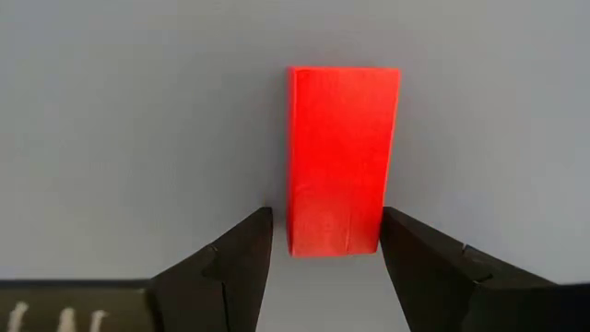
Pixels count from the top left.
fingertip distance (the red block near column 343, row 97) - 45mm
